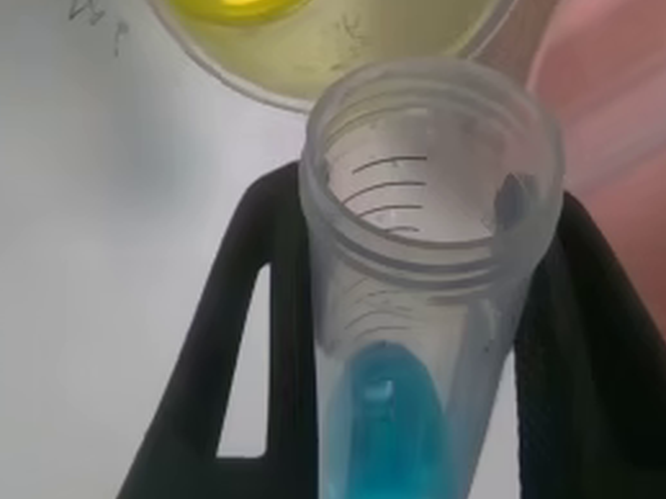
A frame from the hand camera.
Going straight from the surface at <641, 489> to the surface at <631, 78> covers 23 centimetres.
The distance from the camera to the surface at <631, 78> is 28 centimetres.
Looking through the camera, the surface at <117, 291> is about 27 centimetres away.
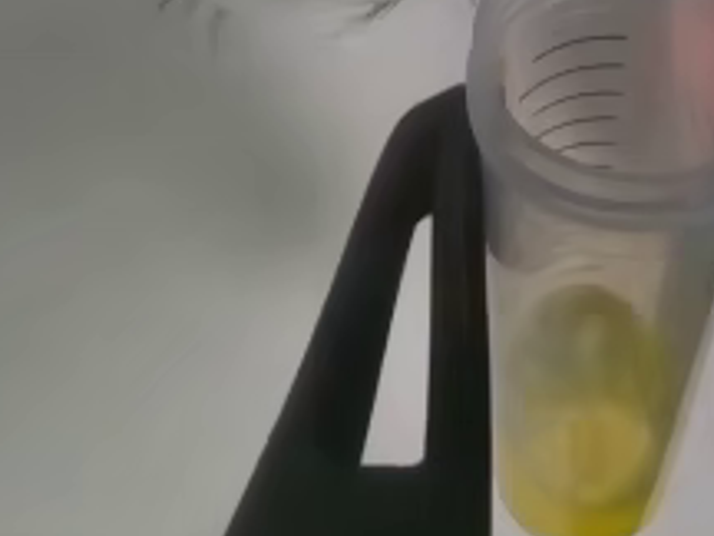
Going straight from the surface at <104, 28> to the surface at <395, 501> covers 22 centimetres.
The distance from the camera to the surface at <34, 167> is 27 centimetres.
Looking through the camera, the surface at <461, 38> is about 28 centimetres away.
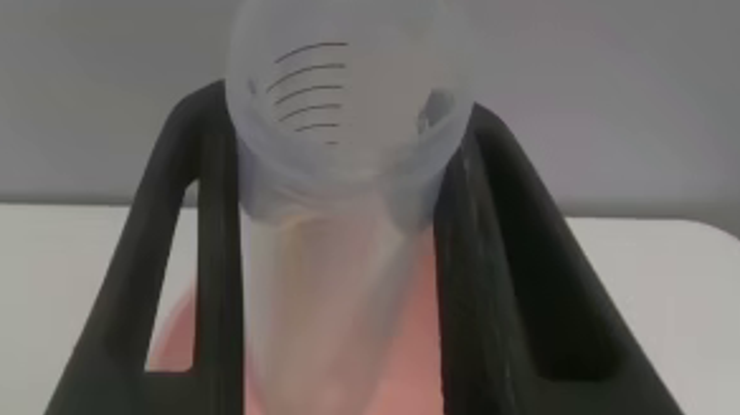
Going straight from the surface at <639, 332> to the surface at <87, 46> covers 25 centimetres.
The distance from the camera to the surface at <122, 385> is 8 centimetres.
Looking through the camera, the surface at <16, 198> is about 38 centimetres away.
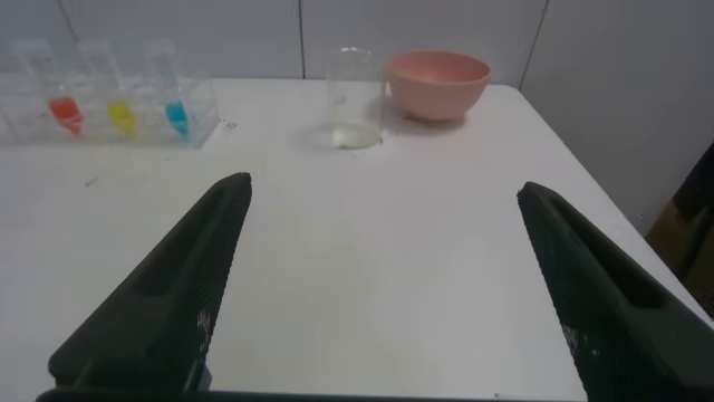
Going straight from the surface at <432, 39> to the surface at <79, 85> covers 52 centimetres.
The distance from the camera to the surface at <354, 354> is 25 centimetres.
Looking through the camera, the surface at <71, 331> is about 26 centimetres away.
